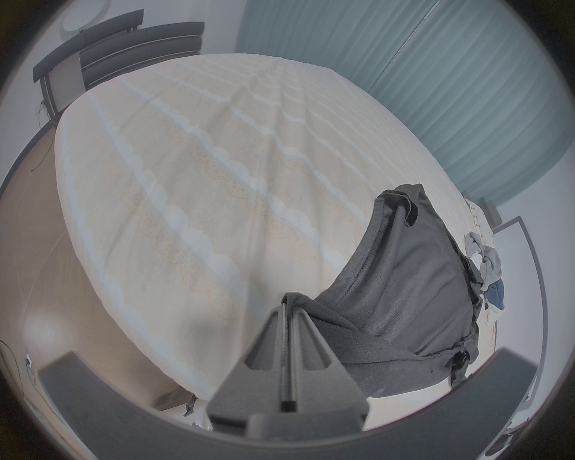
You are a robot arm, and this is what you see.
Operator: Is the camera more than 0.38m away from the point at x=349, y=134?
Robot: no
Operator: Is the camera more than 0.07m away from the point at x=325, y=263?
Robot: yes
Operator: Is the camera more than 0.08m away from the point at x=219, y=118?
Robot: yes
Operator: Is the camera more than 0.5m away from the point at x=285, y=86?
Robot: no
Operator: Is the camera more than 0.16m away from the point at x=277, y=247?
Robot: no
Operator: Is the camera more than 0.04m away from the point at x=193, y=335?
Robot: yes
